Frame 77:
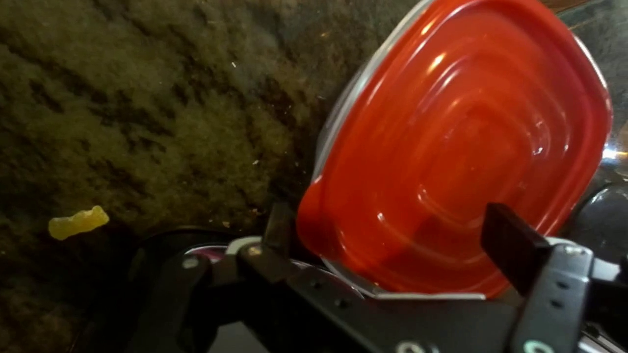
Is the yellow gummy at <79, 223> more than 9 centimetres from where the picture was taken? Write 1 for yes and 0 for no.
1
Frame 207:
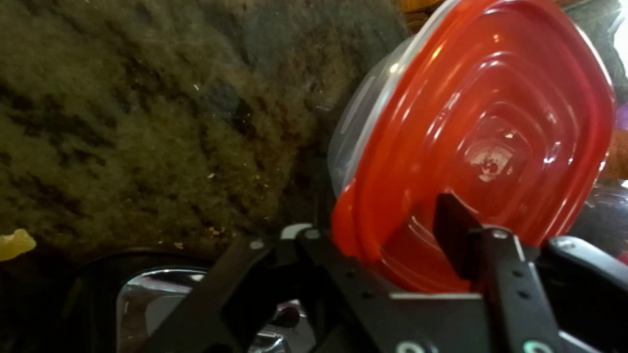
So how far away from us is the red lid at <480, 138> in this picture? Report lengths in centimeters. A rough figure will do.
Around 17 centimetres
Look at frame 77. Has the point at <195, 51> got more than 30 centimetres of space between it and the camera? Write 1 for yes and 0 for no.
0
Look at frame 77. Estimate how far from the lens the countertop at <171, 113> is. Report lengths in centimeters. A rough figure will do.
Around 21 centimetres
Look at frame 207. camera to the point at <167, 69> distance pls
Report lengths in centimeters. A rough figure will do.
Around 19 centimetres
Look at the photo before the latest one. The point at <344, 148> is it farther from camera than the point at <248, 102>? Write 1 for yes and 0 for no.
0
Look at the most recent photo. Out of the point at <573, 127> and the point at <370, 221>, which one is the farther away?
The point at <573, 127>
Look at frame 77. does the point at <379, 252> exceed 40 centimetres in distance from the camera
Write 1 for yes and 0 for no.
0
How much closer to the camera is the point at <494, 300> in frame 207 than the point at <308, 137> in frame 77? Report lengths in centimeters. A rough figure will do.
16 centimetres
